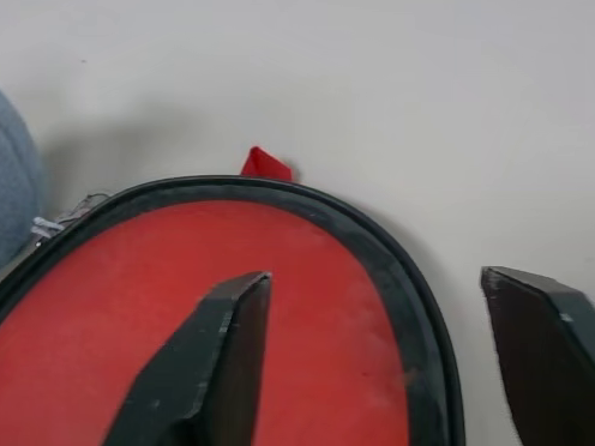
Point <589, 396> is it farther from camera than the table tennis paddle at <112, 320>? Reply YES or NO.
NO.
